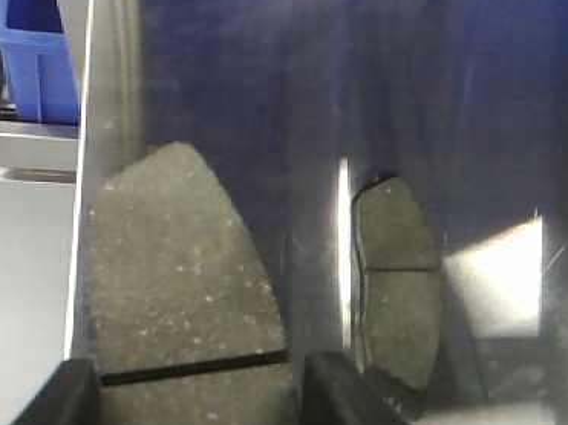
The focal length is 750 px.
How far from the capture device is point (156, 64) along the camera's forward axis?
0.402m

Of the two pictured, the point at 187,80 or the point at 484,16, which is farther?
the point at 484,16

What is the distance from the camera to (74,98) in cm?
82.2

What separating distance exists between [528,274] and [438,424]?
0.287ft

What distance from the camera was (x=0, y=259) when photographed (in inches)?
44.92

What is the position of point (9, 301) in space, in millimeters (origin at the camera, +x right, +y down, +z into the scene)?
(-414, 136, 1110)

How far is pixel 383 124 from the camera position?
40.1 centimetres

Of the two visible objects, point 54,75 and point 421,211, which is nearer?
point 421,211

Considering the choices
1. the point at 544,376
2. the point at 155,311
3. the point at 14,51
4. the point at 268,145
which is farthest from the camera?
the point at 14,51

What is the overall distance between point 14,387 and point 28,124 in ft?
1.363

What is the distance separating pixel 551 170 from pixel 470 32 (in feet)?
0.307

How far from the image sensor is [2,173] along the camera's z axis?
0.936 m

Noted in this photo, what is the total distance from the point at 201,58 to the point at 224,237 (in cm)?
28.9

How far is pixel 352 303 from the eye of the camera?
35.0 cm

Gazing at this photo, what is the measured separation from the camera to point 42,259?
1.151m

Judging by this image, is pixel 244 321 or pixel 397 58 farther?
pixel 397 58

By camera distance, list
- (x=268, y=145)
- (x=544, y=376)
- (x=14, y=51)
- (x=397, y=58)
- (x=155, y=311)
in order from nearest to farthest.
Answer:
1. (x=155, y=311)
2. (x=544, y=376)
3. (x=268, y=145)
4. (x=397, y=58)
5. (x=14, y=51)

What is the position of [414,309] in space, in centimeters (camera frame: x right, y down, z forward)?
(5.8, 4.4, 34.9)

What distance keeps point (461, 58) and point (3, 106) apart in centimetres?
60.2

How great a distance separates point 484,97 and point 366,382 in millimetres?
336

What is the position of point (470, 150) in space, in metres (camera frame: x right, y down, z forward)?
(0.094, -0.032, 0.399)

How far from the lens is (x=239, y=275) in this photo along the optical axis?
0.130 m

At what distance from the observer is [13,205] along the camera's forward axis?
1187 mm
